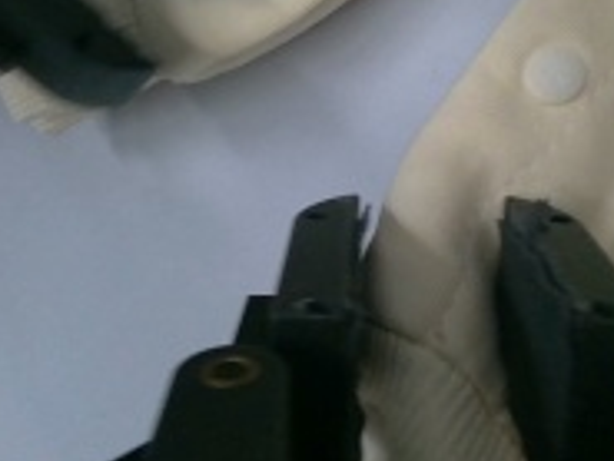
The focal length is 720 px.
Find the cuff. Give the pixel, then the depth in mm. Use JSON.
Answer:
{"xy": [436, 452], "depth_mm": 86}

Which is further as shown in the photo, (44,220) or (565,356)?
(44,220)

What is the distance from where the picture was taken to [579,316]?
0.219 feet

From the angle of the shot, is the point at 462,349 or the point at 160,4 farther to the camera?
the point at 160,4

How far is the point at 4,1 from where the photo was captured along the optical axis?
0.381 feet

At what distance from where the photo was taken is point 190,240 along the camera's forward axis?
156mm

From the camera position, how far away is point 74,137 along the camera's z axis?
0.18 metres

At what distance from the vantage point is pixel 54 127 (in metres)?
0.17

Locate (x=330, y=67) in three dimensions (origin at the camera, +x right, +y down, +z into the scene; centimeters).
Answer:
(0.5, -3.4, 15.1)

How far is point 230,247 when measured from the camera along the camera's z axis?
0.15 metres

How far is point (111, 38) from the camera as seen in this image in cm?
12.4

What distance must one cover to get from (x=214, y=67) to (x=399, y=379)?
7.9 centimetres

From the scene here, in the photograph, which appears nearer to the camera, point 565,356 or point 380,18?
point 565,356

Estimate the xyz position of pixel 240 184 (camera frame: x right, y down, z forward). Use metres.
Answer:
(-0.014, -0.010, 0.154)

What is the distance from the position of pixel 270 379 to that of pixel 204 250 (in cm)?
9.1

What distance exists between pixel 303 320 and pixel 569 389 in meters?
0.03

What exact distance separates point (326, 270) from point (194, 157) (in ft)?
0.29

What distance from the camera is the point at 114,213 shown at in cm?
16.8
